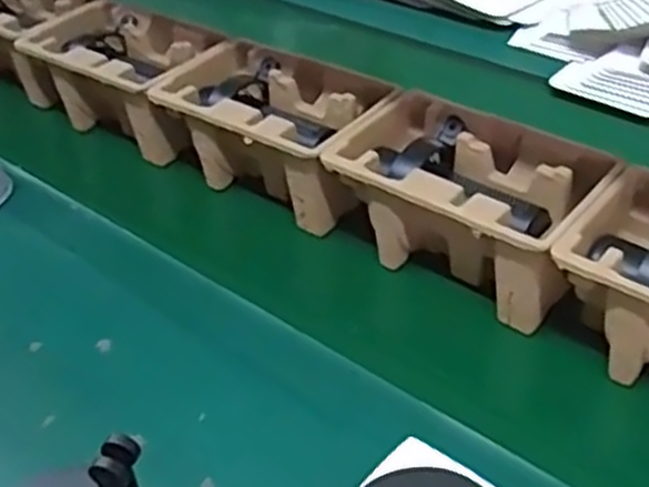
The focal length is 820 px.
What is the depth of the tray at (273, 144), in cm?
84.5
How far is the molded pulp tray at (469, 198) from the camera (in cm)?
73.3
